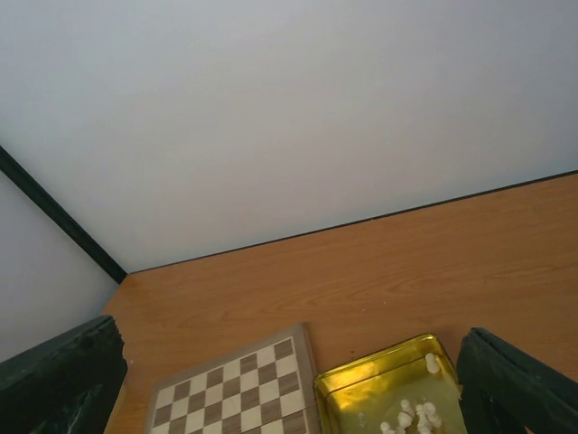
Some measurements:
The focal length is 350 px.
[INFO] the point at <89, 41> camera range (cm): 62.5
[INFO] the point at <256, 411> depth from viewpoint (cm): 48.6
[INFO] distance from camera to the point at <273, 174> (cm): 74.0
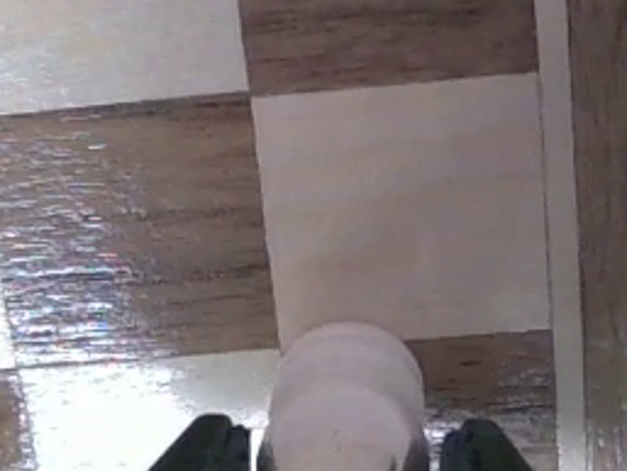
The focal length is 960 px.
[INFO] the point at <289, 10> camera range (cm): 9.8
[INFO] the point at <584, 81> depth from viewpoint (cm): 9.9
[INFO] distance from camera to the point at <352, 96> (cm): 10.1
